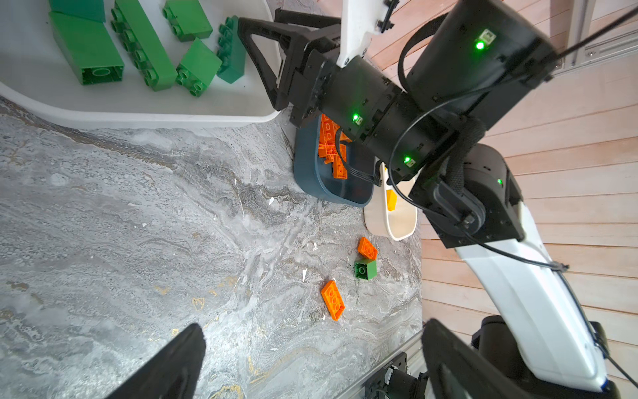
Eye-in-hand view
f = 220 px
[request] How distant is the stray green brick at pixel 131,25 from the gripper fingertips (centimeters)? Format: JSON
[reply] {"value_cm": 28.4}
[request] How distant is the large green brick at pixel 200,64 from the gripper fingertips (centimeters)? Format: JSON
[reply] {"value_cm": 27.6}
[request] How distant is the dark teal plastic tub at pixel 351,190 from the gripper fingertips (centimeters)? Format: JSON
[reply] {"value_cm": 37.5}
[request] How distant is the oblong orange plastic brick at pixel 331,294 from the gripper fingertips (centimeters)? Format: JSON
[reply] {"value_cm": 33.5}
